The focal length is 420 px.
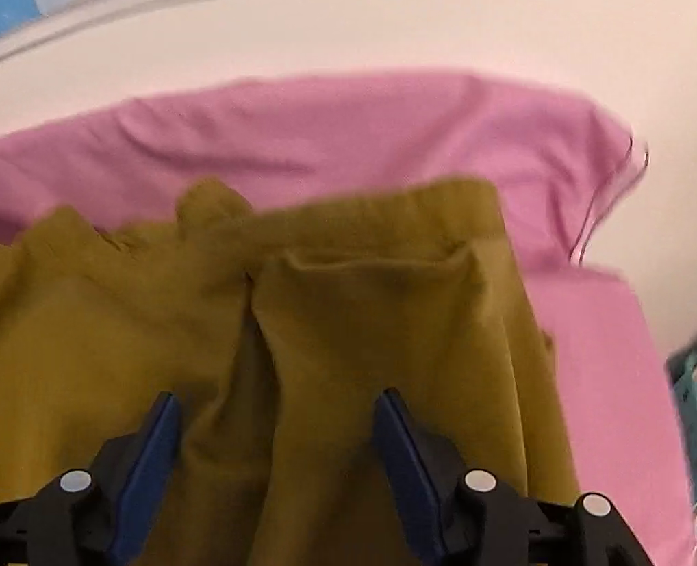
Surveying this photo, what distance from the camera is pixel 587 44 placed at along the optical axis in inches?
8.93

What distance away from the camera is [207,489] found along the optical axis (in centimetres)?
10.4

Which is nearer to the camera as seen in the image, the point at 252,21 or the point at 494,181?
the point at 252,21

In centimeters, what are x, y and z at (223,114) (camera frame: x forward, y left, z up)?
(25.0, 7.8, 11.1)

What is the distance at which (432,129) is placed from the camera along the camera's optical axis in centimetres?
25.5

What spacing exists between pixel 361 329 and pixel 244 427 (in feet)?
0.16

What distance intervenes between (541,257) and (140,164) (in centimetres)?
30.7

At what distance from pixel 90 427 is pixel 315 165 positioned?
211 millimetres

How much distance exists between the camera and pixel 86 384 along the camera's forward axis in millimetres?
123

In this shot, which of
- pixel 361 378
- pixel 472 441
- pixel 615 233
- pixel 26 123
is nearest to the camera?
pixel 472 441

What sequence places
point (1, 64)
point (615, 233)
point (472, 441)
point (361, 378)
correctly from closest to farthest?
point (472, 441) < point (361, 378) < point (1, 64) < point (615, 233)

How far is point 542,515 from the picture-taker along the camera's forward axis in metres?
0.07

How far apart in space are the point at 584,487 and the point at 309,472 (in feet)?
0.41

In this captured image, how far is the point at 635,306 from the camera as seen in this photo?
0.694 feet

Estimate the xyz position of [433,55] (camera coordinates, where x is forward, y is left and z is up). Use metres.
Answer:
(0.243, -0.061, 0.147)

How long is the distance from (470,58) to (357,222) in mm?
170

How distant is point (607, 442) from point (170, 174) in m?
0.31

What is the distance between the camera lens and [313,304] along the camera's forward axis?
0.465ft

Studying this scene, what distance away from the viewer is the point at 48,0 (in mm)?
184

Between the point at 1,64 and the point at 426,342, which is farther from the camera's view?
the point at 1,64

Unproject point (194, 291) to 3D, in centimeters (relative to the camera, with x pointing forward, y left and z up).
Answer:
(15.3, 5.8, -0.3)

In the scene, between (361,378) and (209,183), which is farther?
(209,183)

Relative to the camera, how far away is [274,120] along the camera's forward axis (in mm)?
254
